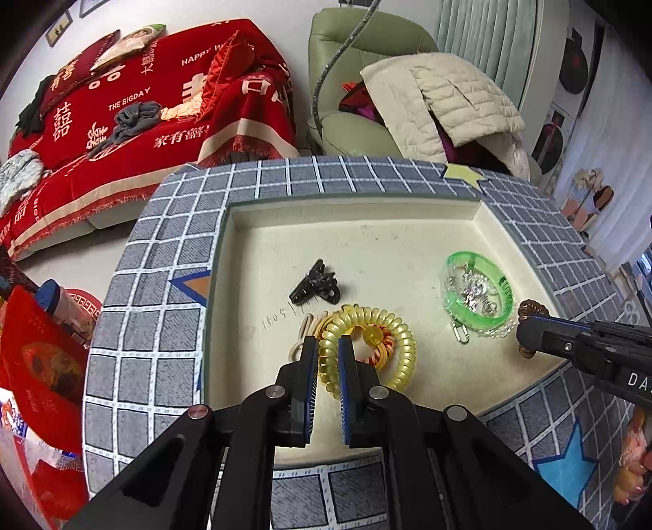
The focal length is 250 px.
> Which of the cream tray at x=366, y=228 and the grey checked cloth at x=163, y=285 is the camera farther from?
The cream tray.
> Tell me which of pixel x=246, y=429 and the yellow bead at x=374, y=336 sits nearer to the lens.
Pixel x=246, y=429.
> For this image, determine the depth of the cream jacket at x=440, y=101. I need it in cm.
~48.3 cm.
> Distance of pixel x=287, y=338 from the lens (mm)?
~173 mm.
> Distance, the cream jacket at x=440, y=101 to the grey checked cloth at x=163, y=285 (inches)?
~27.6 in.
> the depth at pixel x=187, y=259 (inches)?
~8.4 in.
